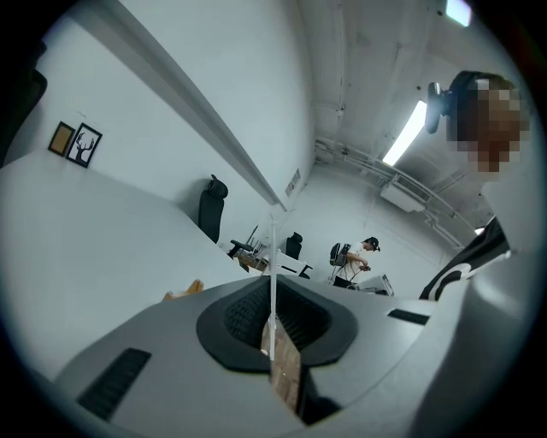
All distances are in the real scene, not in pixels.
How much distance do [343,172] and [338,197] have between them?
64.4 cm

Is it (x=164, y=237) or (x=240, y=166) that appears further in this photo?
(x=240, y=166)

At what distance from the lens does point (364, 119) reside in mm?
1437

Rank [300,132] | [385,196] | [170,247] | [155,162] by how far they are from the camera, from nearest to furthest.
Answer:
[170,247], [155,162], [300,132], [385,196]

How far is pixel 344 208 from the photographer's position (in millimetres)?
2570

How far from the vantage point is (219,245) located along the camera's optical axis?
1626mm

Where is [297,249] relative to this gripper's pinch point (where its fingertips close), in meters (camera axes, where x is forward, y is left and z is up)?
(2.482, -0.530, -0.617)

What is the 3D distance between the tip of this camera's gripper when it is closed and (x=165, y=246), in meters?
0.504

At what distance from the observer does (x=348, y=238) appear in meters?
2.438

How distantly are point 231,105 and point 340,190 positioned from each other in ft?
8.769

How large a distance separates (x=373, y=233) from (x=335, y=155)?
182.7 centimetres

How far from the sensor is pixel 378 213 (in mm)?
2339

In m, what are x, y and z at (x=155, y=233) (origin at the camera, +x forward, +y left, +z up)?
(0.417, 0.471, -0.066)

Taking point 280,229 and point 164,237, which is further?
point 280,229

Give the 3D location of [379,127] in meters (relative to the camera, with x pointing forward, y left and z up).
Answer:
(1.381, -1.642, 1.367)

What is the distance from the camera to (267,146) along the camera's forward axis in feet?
4.183

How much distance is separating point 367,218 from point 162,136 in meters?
3.315

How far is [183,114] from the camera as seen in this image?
2.002ft

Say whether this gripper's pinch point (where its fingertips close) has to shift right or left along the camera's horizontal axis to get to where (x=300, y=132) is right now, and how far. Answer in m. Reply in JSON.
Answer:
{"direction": "right", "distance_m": 0.412}

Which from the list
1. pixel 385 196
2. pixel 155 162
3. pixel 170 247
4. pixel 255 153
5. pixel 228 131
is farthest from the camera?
pixel 385 196

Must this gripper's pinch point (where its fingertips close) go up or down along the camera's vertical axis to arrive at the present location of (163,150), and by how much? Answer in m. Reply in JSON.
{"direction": "up", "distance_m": 0.478}

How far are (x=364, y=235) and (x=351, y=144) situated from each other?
72.60 inches

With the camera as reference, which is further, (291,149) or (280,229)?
(280,229)

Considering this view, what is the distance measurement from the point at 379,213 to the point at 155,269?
11.087 feet

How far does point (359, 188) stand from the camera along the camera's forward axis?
2.551m

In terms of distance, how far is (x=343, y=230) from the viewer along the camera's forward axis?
2.498 meters

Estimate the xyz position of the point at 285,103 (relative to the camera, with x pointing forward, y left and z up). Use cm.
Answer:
(113.6, -15.4, 122.7)
